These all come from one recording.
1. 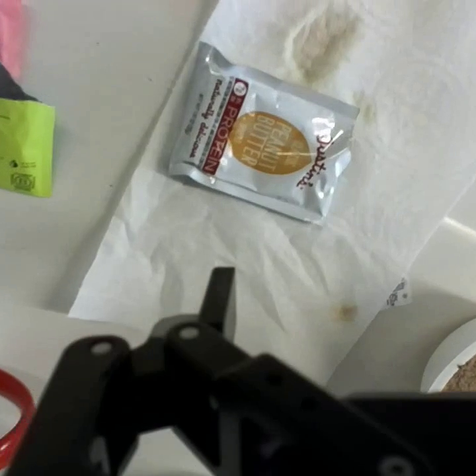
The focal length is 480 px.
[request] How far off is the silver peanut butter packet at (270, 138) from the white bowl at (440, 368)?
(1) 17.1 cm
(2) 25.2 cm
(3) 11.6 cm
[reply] 1
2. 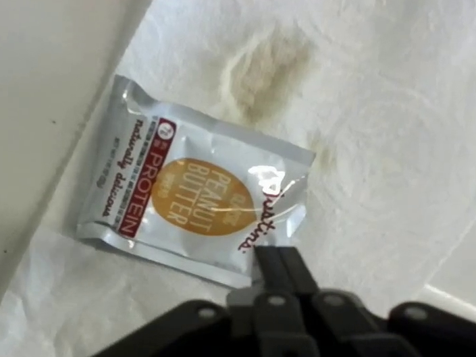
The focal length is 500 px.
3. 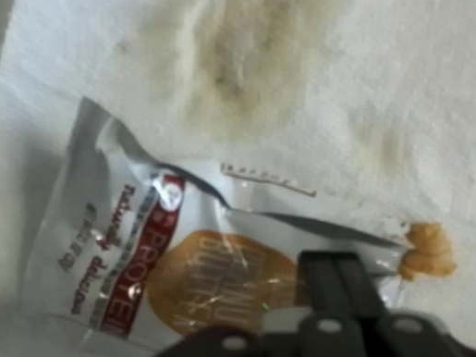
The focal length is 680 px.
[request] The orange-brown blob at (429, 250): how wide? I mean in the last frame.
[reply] 1.3 cm
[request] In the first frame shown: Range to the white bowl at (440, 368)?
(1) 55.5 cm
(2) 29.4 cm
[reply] 2
